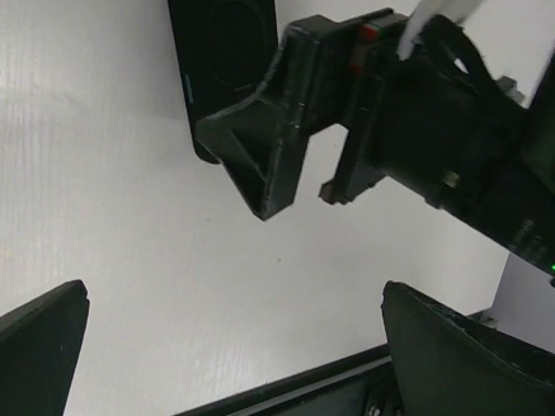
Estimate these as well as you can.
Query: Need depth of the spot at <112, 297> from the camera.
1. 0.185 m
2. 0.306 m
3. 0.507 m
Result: 2
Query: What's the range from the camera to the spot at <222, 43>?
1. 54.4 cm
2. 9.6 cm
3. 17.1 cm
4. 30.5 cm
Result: 4
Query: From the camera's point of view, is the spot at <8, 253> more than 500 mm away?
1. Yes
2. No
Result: 2
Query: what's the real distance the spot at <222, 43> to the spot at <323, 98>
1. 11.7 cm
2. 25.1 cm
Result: 1
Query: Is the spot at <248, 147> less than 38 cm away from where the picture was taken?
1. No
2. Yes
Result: 2
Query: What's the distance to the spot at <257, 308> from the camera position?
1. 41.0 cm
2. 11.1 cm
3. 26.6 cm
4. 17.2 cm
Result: 1
